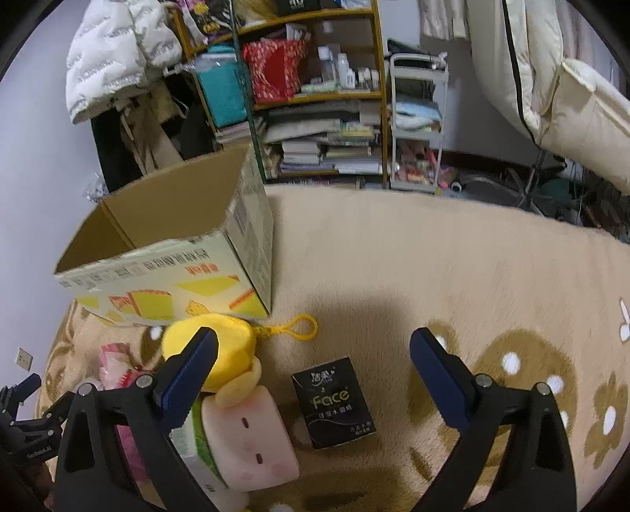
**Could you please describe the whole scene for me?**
A robot gripper's dark fingers reach over a beige, flower-patterned blanket that holds an open cardboard box, a pink plush, a yellow plush and a small black packet. Behind it are a shelf filled with books and other belongings, a white cart and some hanging clothes.

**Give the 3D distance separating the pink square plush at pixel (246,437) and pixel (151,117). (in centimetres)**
Straight line: 109.9 centimetres.

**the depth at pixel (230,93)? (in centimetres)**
Close to 68.0 centimetres.

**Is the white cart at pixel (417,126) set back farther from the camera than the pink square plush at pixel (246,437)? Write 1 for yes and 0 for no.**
1

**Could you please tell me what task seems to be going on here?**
Possibly putting items into a box

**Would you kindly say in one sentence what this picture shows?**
It shows a gripper above a patterned blanket with several small items and an open cardboard box on it, in a cluttered room.

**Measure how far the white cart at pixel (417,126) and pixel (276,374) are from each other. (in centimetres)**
My estimate is 85.9 centimetres.

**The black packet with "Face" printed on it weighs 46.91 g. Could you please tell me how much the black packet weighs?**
The black packet weighs 46.91 g.

